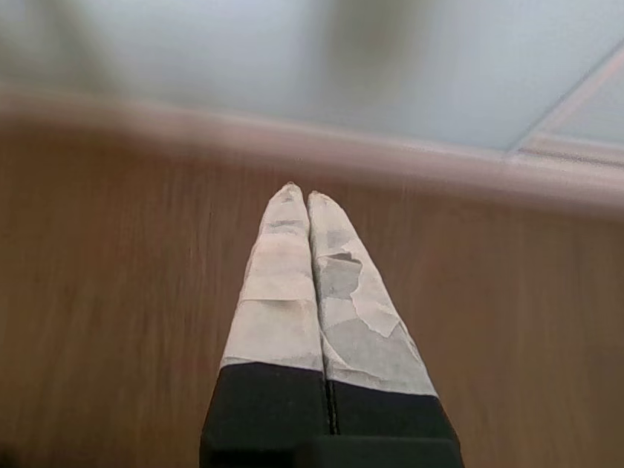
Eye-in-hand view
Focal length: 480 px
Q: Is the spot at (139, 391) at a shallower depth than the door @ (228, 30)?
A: nope
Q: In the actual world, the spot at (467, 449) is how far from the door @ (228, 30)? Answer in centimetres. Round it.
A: 65 cm
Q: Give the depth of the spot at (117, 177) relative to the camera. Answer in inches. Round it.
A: 29 in
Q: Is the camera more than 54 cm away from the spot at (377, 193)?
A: yep
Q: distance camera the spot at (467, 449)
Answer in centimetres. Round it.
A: 71 cm
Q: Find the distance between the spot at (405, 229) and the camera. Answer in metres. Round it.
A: 0.78 m
